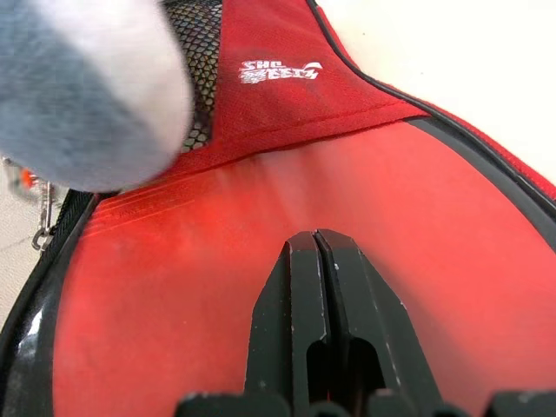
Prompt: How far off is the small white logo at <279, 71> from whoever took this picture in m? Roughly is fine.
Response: Roughly 0.14 meters from the viewpoint.

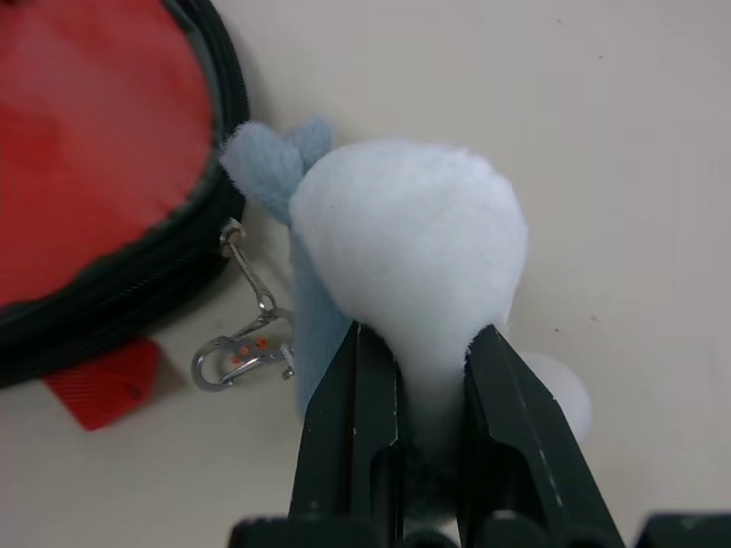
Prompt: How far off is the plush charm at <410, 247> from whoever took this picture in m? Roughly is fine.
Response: Roughly 0.07 meters from the viewpoint.

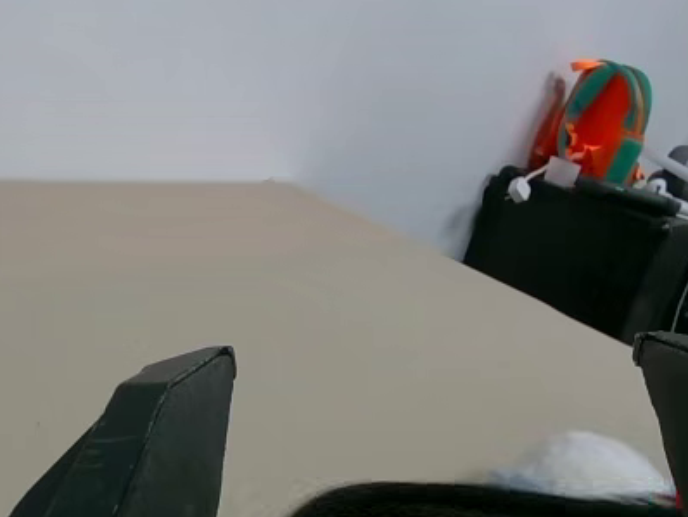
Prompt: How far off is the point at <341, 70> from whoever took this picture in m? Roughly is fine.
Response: Roughly 0.88 meters from the viewpoint.

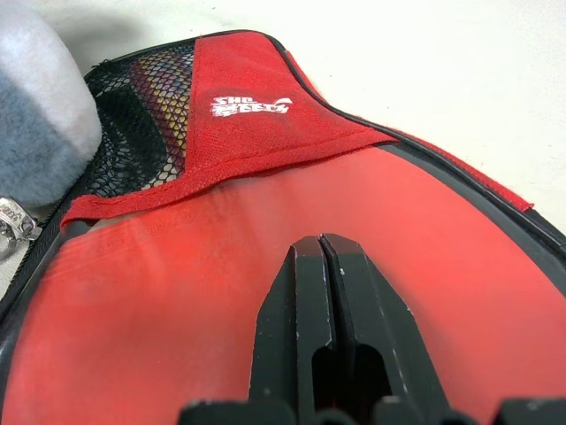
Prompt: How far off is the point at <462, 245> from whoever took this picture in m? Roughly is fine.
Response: Roughly 0.11 meters from the viewpoint.

